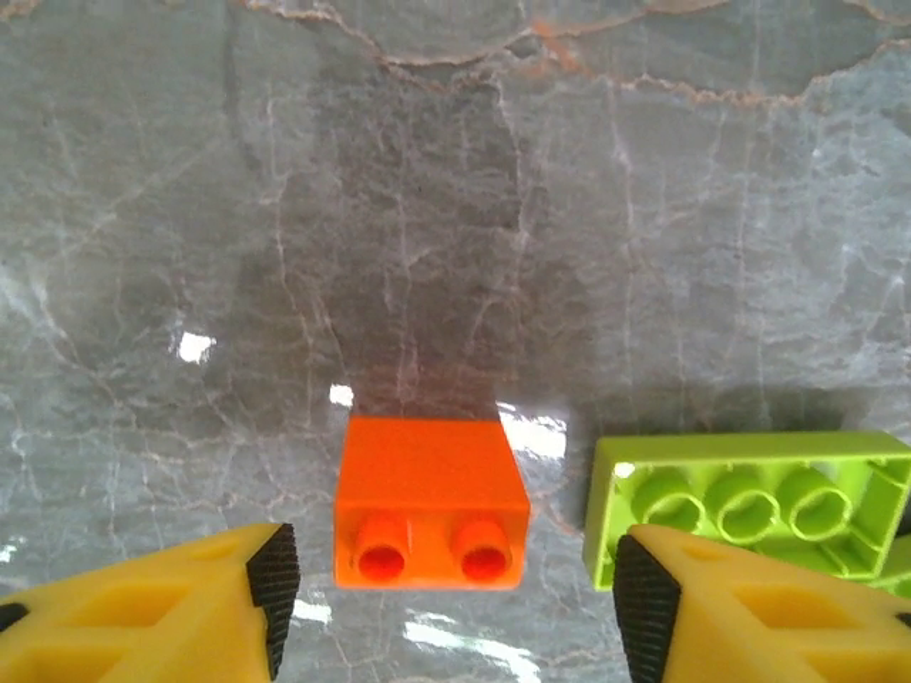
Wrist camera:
To tap the lime green lego at (807,498) on the edge nearest to the gripper, which edge should the gripper aim for, left or right as seen by the camera? Format: JSON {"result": "left"}
Starting at the orange lego at (432,501) in the picture, which direction, left or right, leads horizontally to the lime green lego at (807,498)? Format: JSON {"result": "right"}
